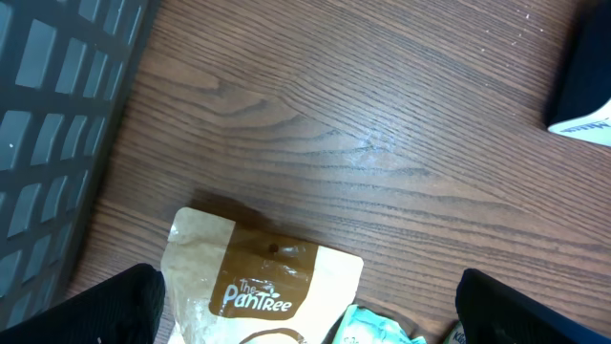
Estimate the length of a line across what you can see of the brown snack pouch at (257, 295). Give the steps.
Actual span ≈ 14.3 cm
Edge pixels: (161, 268), (337, 318)
Span in the image = √((337 − 161)² + (318 − 268)²) = 183 px
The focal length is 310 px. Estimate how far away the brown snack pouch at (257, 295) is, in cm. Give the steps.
Distance from the camera = focal length × actual span ÷ span in the image = 310 × 14.3 ÷ 183 = 24.2 cm
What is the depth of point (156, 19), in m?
0.235
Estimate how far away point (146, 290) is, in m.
0.089
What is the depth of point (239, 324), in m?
0.226
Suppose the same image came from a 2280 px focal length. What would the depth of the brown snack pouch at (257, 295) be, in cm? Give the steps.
Distance from the camera = focal length × actual span ÷ span in the image = 2280 × 14.3 ÷ 183 = 178.2 cm
